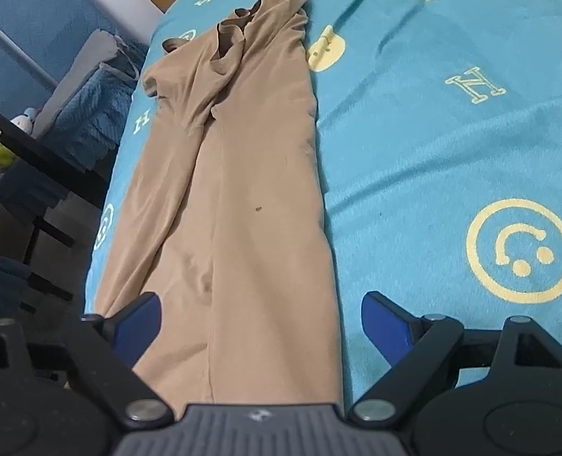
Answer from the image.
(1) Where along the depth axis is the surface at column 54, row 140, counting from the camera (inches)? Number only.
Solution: 42.8
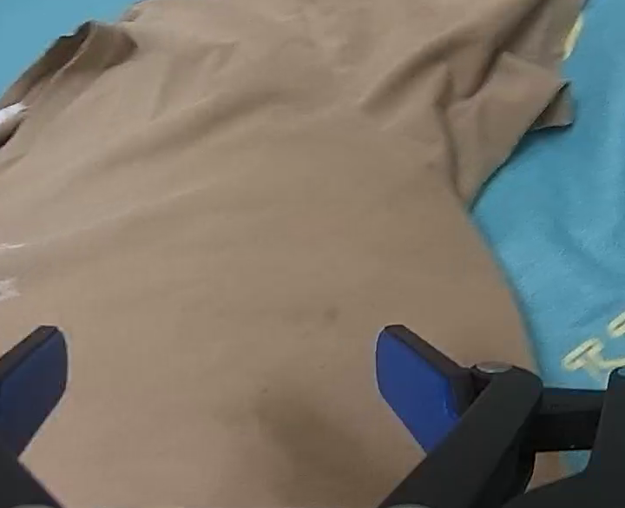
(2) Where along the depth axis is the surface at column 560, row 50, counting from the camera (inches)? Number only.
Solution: 12.2
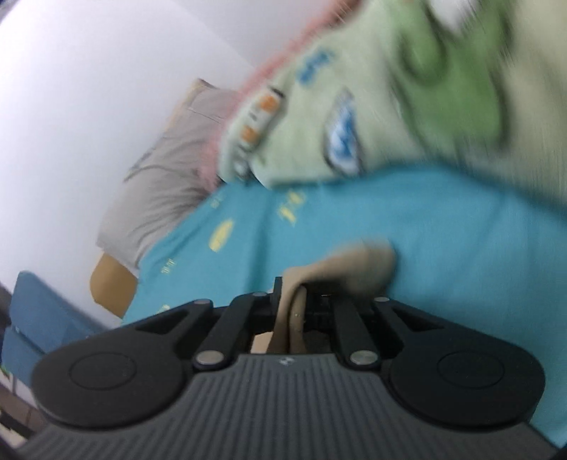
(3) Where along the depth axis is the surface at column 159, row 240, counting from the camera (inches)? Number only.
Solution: 27.2
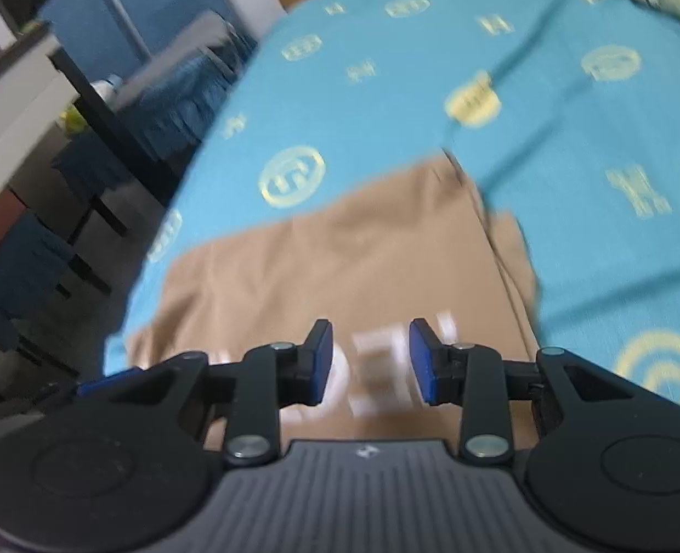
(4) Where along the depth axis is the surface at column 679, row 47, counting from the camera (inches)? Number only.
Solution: 11.5
